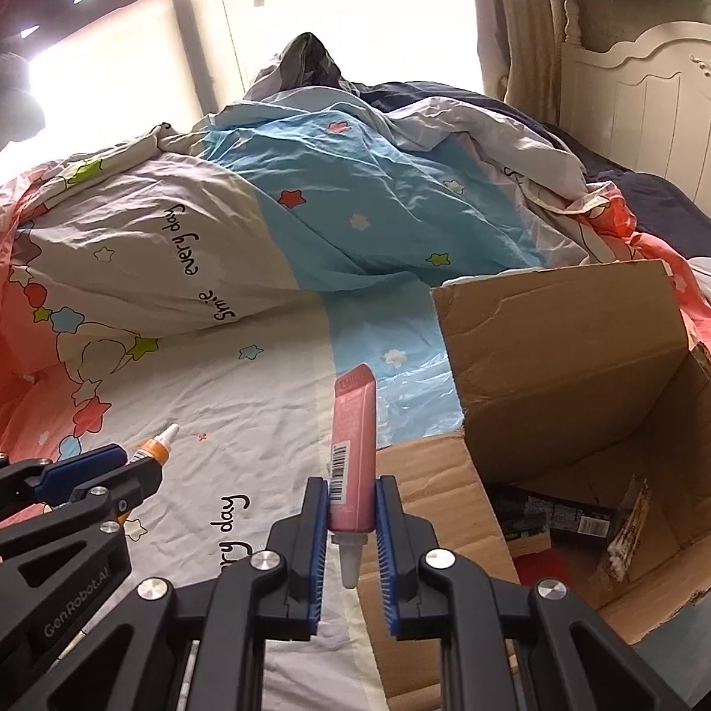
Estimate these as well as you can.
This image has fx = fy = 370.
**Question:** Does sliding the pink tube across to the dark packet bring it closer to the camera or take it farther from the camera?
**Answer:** farther

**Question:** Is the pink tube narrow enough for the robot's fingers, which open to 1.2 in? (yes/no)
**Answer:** yes

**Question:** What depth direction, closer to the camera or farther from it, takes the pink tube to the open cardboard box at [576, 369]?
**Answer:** farther

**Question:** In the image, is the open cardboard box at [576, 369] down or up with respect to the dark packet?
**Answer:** up

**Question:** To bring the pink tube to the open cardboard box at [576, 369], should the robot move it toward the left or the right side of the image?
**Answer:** right

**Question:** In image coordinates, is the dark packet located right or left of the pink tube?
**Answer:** right

